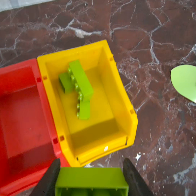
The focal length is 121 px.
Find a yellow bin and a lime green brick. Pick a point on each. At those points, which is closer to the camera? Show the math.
Yellow bin: at (121, 94), depth ≈ 19.4 cm
Lime green brick: at (90, 184), depth ≈ 7.1 cm
Comparison: 7.1 < 19.4
Closer: lime green brick
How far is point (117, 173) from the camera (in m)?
0.081
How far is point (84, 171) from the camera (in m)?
0.081
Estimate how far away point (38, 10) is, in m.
0.295
